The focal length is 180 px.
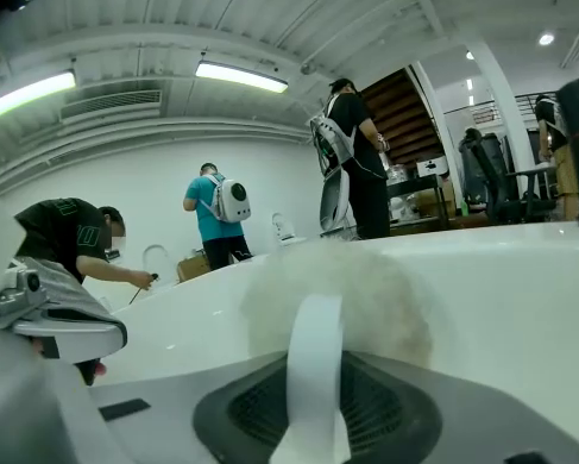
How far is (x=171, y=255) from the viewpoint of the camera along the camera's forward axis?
2.139 m

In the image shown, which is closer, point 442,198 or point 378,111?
point 442,198

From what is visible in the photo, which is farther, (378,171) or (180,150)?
(180,150)

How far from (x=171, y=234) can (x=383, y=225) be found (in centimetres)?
242.6

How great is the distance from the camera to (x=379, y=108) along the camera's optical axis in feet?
9.132

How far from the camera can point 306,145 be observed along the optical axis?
3887mm

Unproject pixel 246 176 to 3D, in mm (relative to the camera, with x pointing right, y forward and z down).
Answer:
(-721, 3011, -923)

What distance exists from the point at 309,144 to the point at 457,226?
3.393 meters

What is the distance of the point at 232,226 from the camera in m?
1.776

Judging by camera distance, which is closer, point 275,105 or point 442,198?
point 442,198

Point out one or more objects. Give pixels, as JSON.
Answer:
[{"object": "bathtub", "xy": [562, 307]}]

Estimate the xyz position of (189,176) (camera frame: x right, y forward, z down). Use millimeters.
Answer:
(-1428, 2470, -804)

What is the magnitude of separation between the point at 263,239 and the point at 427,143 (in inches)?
146.00

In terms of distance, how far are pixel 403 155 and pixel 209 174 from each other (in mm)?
3860

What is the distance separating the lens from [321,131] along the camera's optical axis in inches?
47.47

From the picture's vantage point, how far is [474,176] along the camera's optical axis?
1571 mm

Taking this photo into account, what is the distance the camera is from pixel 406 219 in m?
2.134

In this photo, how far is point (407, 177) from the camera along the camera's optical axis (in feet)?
9.237
